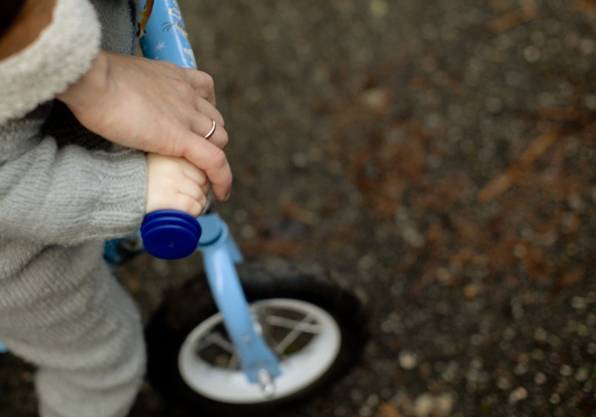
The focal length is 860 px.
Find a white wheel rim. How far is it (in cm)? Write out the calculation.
Pixel: (289, 364)
Opposite edges: (182, 376), (340, 334)
Size in the image = sqrt((340 - 182)**2 + (376 - 334)**2) = 163 px
Actual size ~ 19.6 cm
Depth = focal length * actual size / size in the image = 860 * 19.6 / 163 = 103.4 cm
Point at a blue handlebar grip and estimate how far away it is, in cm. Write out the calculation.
Pixel: (170, 234)
Opposite edges: (140, 231), (200, 236)
Size in the image = sqrt((200 - 140)**2 + (236 - 231)**2) = 60 px
Actual size ~ 4.5 cm
Depth = focal length * actual size / size in the image = 860 * 4.5 / 60 = 64.5 cm
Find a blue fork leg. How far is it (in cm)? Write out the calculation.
Pixel: (235, 301)
Opposite edges: (205, 215), (264, 388)
Size in the image = sqrt((264 - 205)**2 + (388 - 215)**2) = 183 px
Actual size ~ 18.0 cm
Depth = focal length * actual size / size in the image = 860 * 18.0 / 183 = 84.6 cm
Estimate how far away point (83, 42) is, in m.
0.589
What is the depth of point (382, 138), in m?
1.338
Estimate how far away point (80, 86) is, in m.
0.608
